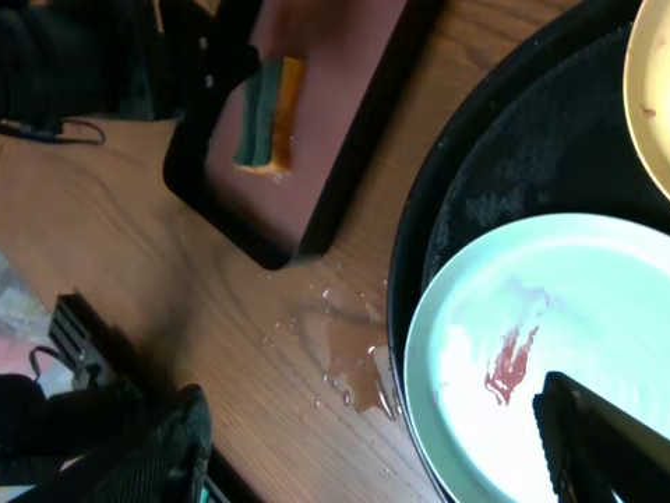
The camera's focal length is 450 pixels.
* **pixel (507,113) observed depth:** 11 inches
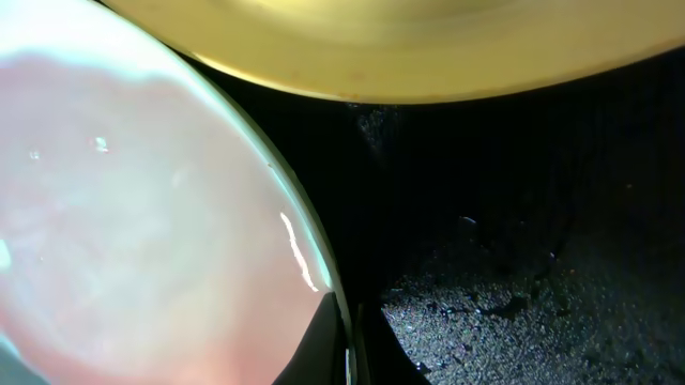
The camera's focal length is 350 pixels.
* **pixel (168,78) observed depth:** 3 inches
